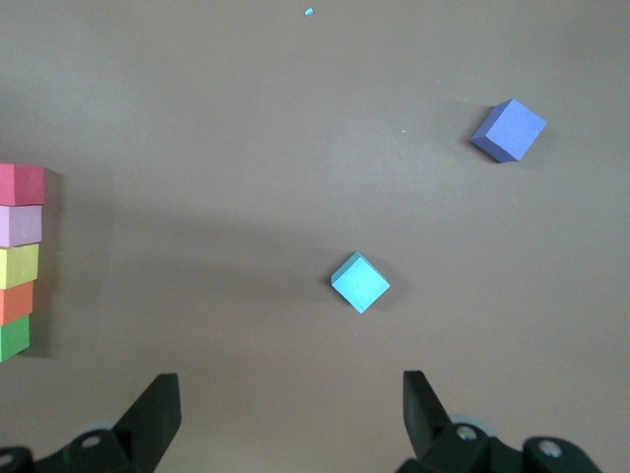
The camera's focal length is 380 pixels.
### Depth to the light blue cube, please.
0.549 meters

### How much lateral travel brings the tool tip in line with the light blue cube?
Right by 0.077 meters

